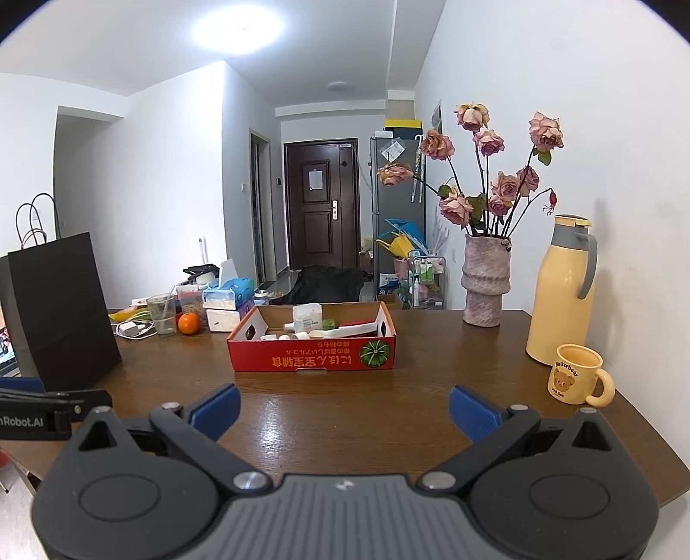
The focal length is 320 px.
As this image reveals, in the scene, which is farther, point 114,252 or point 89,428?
point 114,252

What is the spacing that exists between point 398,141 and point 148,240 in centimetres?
288.1

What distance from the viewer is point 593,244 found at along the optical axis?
45.5 centimetres

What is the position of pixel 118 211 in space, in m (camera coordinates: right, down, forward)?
(-2.649, -1.160, 2.907)

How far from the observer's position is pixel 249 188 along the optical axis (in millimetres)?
3585

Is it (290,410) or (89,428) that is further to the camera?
(290,410)

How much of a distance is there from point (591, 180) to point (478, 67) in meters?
1.10

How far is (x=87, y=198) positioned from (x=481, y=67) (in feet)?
14.04

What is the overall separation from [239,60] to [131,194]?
6.128ft

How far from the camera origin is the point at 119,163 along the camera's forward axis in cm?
271.7

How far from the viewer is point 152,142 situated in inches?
103.91

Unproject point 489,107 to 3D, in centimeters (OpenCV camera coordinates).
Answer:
(66.7, -95.1, 116.7)

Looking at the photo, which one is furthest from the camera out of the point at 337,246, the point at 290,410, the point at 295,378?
the point at 337,246

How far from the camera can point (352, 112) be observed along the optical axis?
431.9 centimetres

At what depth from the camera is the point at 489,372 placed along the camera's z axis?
1.930 ft

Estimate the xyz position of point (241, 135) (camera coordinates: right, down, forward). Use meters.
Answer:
(-1.197, -2.007, 3.136)

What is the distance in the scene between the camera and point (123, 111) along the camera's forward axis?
2.51m

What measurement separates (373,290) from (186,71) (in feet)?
10.91

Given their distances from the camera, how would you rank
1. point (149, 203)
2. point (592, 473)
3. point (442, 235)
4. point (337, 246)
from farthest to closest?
1. point (337, 246)
2. point (149, 203)
3. point (442, 235)
4. point (592, 473)

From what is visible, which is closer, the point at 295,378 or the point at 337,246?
the point at 295,378

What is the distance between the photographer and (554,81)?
0.61 meters

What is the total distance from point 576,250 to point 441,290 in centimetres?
189.3

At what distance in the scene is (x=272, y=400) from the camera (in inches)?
20.85
